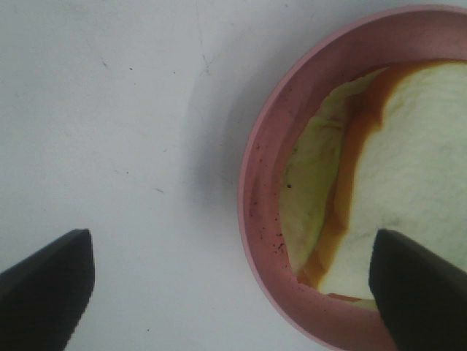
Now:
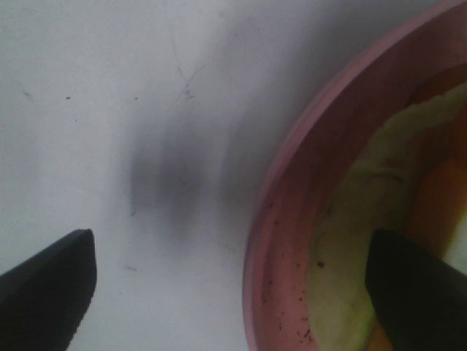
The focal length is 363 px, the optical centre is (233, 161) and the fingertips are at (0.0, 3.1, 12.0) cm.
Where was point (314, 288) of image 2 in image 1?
[284, 202]
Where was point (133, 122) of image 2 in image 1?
[171, 88]
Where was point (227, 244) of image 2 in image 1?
[228, 178]
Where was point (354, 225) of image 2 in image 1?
[310, 159]
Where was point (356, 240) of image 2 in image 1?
[312, 169]
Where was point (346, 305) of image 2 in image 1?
[305, 214]
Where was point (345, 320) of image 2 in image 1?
[304, 224]
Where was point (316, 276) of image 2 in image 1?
[286, 194]
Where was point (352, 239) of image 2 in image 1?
[309, 168]
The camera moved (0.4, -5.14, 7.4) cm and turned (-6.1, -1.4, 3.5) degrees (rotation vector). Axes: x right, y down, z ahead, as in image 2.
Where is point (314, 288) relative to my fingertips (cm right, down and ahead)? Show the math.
In image 1: (284, 202)
Lens distortion: small
With the camera's turn undone = (284, 202) rotated by (6.1, 1.4, -3.5) degrees = (294, 160)
Shift in y = 160 - 288 = -128 px
Pixels from centre = 160 - 161 = -1 px
Depth = (focal length * move down - pixels from centre * move ahead) / shift = (363 * (-5.14) - (-1) * 7.4) / (-128) = (-1865.82 - (-7.4)) / (-128) = -1858.42 / (-128) = 14.5 cm
Right of the camera = (x - centre x) * depth / focal length = (314 - 233) * 14.5 / 363 = 3.2 cm
Down from the camera = (y - centre y) * depth / focal length = (288 - 161) * 14.5 / 363 = 5.1 cm
From the fingertips = (right, down, depth) - fingertips = (3.2, 5.1, 14.5) - (0.0, 3.1, 12.0) = (3.2, 2.0, 2.5) cm
Between the fingers? no
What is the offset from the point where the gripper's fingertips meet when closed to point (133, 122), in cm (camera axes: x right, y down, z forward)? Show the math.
In image 1: (171, 88)
Lens distortion: small
With the camera's turn undone = (171, 88) rotated by (6.1, 1.4, -3.5) degrees = (173, 51)
Shift in y = 51 - 122 = -71 px
Pixels from centre = 51 - 161 = -110 px
Depth = (focal length * move down - pixels from centre * move ahead) / shift = (363 * (-5.14) - (-110) * 7.4) / (-71) = (-1865.82 - (-814)) / (-71) = -1051.82 / (-71) = 14.8 cm
Right of the camera = (x - centre x) * depth / focal length = (133 - 233) * 14.8 / 363 = -4.1 cm
Down from the camera = (y - centre y) * depth / focal length = (122 - 161) * 14.8 / 363 = -1.6 cm
From the fingertips = (right, down, depth) - fingertips = (-4.1, -1.6, 14.8) - (0.0, 3.1, 12.0) = (-4.1, -4.7, 2.8) cm
Between the fingers? no
